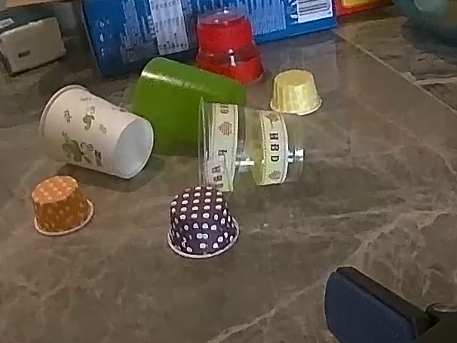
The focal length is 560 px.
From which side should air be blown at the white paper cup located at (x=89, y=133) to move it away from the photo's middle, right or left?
right

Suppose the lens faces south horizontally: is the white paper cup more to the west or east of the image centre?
east

